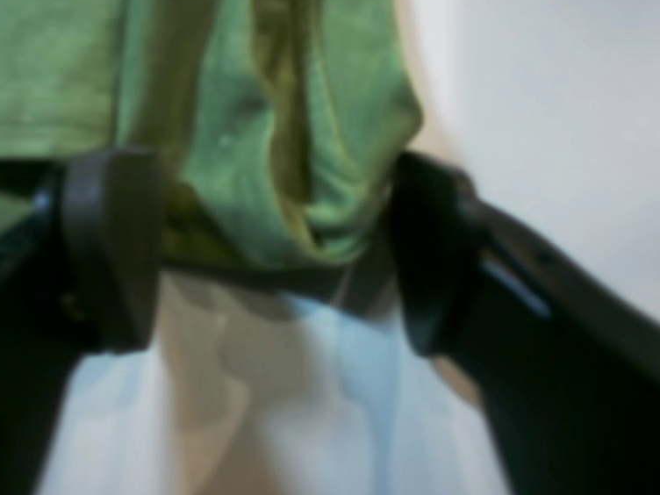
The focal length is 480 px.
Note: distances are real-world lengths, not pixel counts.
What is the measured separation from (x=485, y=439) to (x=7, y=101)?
5.21 inches

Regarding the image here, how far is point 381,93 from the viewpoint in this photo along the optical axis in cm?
10.6

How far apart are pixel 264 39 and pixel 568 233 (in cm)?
8.5

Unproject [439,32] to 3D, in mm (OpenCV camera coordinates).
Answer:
(28, -56, 127)

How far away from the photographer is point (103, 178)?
73 mm

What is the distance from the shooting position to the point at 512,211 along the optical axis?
0.398 ft

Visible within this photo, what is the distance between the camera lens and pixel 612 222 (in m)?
0.12

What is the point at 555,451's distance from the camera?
0.07 metres

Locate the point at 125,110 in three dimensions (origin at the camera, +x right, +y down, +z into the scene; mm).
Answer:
(-47, -31, 104)

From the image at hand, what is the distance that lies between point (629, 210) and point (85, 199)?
121 millimetres

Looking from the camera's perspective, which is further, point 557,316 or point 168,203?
point 168,203

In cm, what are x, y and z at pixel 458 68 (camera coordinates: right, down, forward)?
(3.3, -4.6, 12.6)

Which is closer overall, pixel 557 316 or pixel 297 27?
pixel 557 316

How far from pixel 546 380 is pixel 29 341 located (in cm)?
7.5

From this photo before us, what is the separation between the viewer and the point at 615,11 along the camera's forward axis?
0.13 m

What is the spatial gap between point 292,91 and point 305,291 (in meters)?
0.05

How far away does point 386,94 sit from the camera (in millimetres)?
105

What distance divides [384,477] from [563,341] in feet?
0.20

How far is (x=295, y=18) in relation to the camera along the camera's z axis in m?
0.11

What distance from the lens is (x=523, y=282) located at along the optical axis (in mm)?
73

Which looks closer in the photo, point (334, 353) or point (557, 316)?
point (557, 316)
